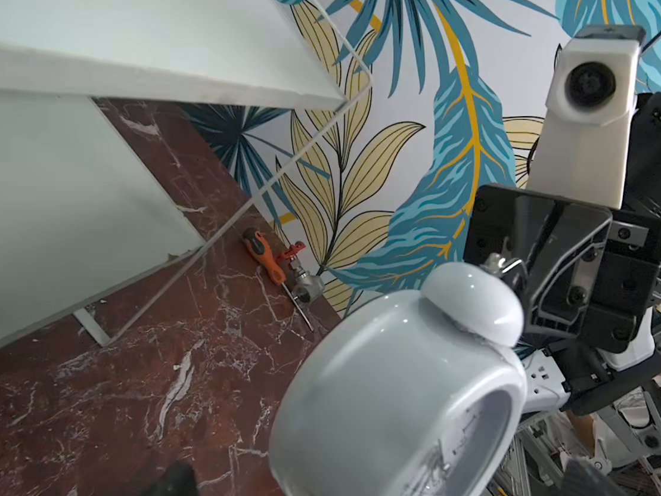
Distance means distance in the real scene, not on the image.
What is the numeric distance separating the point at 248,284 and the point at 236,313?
0.065 m

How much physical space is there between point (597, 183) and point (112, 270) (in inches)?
11.92

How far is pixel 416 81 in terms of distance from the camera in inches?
26.77

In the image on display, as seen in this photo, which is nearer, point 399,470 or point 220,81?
point 399,470

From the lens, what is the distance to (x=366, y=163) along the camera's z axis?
0.749 meters

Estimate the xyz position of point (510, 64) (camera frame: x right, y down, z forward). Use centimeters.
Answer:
(29.5, -28.0, 62.3)

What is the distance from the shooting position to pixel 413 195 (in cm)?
73.4

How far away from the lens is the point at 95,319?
441 millimetres

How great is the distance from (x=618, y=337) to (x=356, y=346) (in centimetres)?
16.5

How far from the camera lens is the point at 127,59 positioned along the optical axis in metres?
0.113

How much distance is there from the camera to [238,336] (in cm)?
57.1

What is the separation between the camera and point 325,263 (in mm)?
836

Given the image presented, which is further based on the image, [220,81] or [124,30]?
[220,81]

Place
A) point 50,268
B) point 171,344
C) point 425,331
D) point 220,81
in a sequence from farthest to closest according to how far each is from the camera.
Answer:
point 171,344, point 50,268, point 220,81, point 425,331

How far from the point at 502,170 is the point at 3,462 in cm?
69.8

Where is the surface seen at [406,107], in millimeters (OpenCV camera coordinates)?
(138, -232, 697)

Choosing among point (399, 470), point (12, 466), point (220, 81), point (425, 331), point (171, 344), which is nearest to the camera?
point (399, 470)

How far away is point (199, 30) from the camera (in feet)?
0.529

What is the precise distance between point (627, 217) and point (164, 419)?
44.0cm

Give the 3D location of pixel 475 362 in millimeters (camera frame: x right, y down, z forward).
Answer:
(43, 32, 114)

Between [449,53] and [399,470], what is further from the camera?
[449,53]

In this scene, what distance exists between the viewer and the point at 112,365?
0.427 metres

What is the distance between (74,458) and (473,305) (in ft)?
1.243
